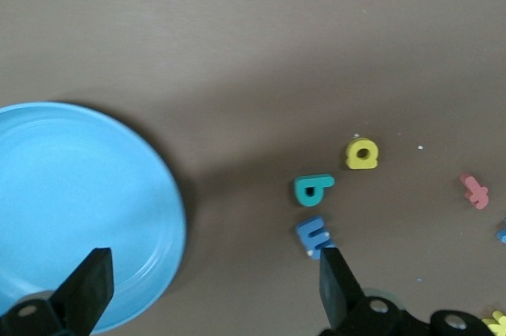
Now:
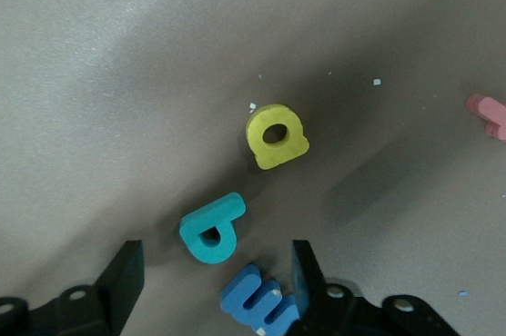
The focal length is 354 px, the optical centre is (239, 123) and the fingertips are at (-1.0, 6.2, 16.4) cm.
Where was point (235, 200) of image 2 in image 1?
[329, 178]
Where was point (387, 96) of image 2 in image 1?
[422, 156]
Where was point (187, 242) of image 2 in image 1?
[295, 189]
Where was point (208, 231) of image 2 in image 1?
[310, 188]
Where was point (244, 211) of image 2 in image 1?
[331, 185]
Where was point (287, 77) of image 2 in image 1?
[379, 127]
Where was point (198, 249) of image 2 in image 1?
[300, 195]
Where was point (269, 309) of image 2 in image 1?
[320, 241]
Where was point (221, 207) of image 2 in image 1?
[321, 178]
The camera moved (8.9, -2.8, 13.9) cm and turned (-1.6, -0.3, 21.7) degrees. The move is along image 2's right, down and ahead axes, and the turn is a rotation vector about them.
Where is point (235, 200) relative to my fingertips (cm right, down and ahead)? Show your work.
Same point in image 1: (329, 178)
Lens distortion: small
Without the rotation = (329, 178) rotated by (1.6, 0.3, -21.7) degrees = (343, 131)
Parallax in x = 343 - 235 = 108 px
Pixels from centre = 343 - 239 = 104 px
Depth = (focal length × move right - pixels from centre × move ahead) / parallax = (354 × 8.9 - 104 × 13.9) / 108 = (3150.6 - 1445.6) / 108 = 1705 / 108 = 15.8 cm
Right of the camera = (x - centre x) × depth / focal length = (235 - 239) × 15.8 / 354 = -0.2 cm
Down from the camera = (y - centre y) × depth / focal length = (200 - 123) × 15.8 / 354 = 3.4 cm
Offset = (right, down, depth) - fingertips = (-0.2, 3.4, 15.8) - (-1.0, 6.2, 16.4) = (0.8, -2.8, -0.6) cm
Between the fingers? no
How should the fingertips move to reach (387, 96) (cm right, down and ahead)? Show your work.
Same point in image 1: (422, 156)
Lens distortion: small, but the shift is too small to rely on once the turn is undone
Depth by eye ≈ 16.1 cm
Right of the camera = (x - centre x) × depth / focal length = (387 - 239) × 16.1 / 354 = 6.7 cm
Down from the camera = (y - centre y) × depth / focal length = (96 - 123) × 16.1 / 354 = -1.2 cm
Offset = (right, down, depth) - fingertips = (6.7, -1.2, 16.1) - (-1.0, 6.2, 16.4) = (7.7, -7.4, -0.3) cm
Between the fingers? no
